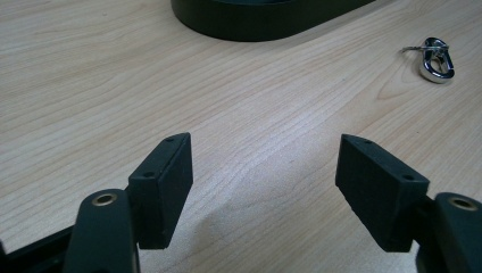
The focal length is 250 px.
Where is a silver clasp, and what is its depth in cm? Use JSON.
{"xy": [434, 55], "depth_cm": 19.0}
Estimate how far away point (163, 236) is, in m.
0.071
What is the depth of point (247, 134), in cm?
15.0
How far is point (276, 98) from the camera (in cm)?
16.9
